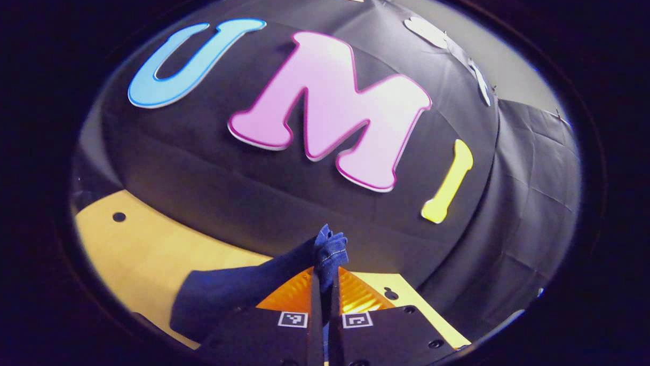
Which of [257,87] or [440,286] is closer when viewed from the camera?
[257,87]

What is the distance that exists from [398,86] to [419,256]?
63.2 centimetres

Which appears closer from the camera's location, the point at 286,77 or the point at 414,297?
the point at 286,77

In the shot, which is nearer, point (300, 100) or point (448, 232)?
point (300, 100)

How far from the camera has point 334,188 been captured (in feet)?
1.13

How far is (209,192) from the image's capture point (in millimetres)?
303

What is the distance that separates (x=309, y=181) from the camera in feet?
1.08

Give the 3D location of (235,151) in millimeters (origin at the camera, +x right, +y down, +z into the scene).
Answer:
(-164, -67, 278)

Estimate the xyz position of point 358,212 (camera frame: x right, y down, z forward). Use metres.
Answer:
(0.078, 0.078, 0.382)

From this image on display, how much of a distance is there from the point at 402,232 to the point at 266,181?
398 mm

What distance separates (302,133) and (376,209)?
0.26 meters

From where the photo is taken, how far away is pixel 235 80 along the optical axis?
0.742 ft

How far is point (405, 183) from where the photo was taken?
0.38 meters

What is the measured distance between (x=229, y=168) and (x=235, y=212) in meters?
0.12

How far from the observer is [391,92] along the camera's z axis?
0.967 ft

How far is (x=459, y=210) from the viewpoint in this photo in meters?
0.49

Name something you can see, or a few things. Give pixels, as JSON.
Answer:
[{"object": "jeans", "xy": [226, 293]}, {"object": "wooden table", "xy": [140, 255]}]

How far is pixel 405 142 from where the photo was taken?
34.2 cm
